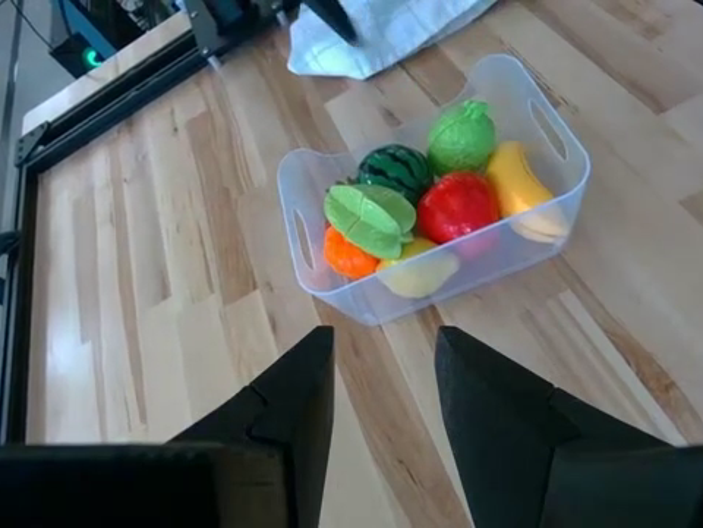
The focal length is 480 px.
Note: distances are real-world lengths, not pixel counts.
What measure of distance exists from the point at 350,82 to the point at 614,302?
0.34 meters

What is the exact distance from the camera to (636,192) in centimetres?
33.9

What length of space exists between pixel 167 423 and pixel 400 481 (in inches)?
8.18

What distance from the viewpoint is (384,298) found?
1.065 ft

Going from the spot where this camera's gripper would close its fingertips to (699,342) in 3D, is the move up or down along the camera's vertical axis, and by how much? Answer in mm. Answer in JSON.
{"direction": "down", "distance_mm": 27}

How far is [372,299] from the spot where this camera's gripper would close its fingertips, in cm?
21.1

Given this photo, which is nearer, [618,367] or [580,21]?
[618,367]

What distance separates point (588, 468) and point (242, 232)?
0.44 meters

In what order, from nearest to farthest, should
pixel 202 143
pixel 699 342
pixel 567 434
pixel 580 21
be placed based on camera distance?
pixel 567 434
pixel 699 342
pixel 580 21
pixel 202 143

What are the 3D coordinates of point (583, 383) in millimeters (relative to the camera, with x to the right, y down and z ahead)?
(145, 75, 295)

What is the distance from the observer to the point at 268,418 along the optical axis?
0.06 metres

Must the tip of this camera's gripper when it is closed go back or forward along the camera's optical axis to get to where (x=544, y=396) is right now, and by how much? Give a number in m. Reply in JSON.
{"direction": "back", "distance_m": 0.038}

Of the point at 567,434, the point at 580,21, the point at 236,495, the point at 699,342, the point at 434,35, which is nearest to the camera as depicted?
the point at 236,495

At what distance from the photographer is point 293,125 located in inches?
20.12

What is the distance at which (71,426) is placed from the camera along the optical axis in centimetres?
43.4

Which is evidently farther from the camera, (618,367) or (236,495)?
(618,367)

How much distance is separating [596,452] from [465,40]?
19.46 inches

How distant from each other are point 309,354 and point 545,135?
0.35m

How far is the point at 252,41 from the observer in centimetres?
61.6

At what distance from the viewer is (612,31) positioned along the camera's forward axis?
412 millimetres

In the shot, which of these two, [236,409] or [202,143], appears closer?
[236,409]

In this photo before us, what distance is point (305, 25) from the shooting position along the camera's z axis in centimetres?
52.8

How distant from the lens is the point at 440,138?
353 mm

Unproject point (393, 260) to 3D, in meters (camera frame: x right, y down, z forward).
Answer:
(0.029, -0.003, 0.331)

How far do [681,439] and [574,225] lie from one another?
15.2cm

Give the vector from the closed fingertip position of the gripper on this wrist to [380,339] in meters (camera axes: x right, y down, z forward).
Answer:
(0.012, 0.037, 0.250)

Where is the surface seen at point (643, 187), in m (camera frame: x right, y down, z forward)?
(0.209, -0.055, 0.338)
